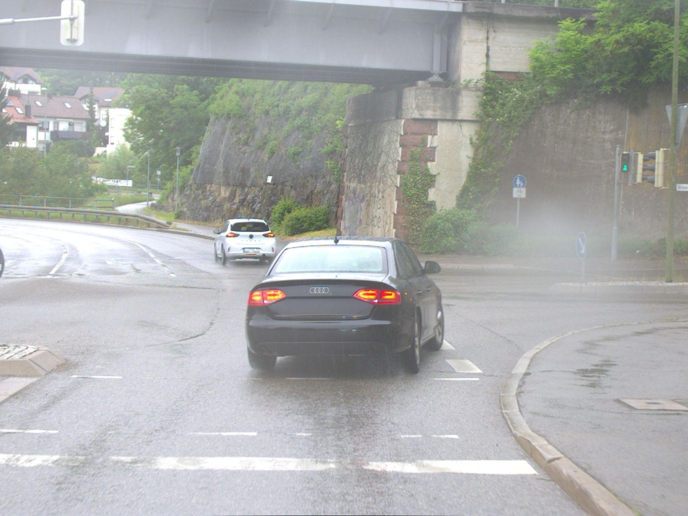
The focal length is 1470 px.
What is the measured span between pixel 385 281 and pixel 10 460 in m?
5.52

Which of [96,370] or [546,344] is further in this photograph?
[546,344]

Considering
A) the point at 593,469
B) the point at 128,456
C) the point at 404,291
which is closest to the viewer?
the point at 593,469

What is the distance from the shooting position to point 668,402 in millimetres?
12807

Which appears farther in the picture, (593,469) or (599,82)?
(599,82)

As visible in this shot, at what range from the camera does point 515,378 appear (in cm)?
1480

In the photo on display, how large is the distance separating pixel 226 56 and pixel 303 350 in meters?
34.2

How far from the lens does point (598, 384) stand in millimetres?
14094

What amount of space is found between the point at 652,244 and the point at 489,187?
6277 mm

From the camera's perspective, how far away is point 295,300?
1419cm

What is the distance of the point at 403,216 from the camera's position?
162 ft

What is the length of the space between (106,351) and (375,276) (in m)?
4.68

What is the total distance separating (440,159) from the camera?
1891 inches

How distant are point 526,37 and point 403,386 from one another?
3561 centimetres

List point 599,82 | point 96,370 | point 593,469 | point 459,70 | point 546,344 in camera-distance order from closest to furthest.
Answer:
point 593,469 → point 96,370 → point 546,344 → point 599,82 → point 459,70

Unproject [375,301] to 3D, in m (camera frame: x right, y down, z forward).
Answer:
(0.30, 0.41, 14.18)

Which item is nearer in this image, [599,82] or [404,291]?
[404,291]

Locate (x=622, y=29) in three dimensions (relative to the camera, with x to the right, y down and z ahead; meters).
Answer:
(8.60, -6.99, 45.48)

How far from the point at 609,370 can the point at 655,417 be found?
132 inches

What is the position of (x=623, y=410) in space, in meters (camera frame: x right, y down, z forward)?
(2.33, 1.26, 12.28)

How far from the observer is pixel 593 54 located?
4713cm

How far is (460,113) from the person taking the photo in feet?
157

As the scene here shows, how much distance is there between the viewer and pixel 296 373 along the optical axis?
49.4 feet
